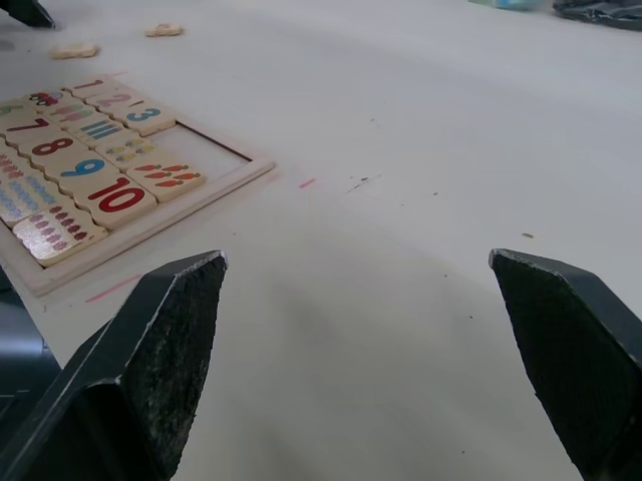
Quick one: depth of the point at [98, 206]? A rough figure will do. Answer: Estimated at 7 in.
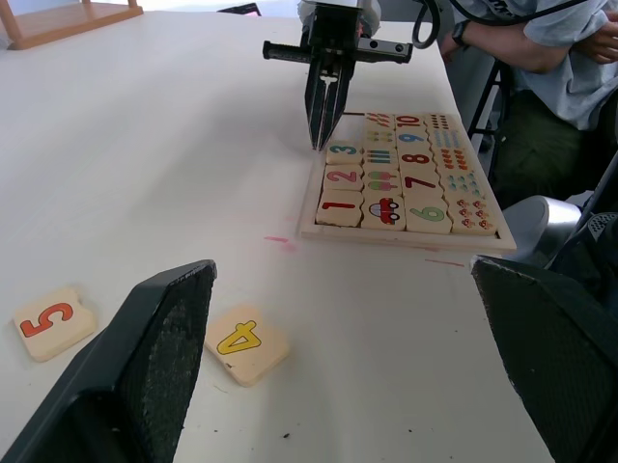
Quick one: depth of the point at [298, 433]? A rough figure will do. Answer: Estimated at 6 in.
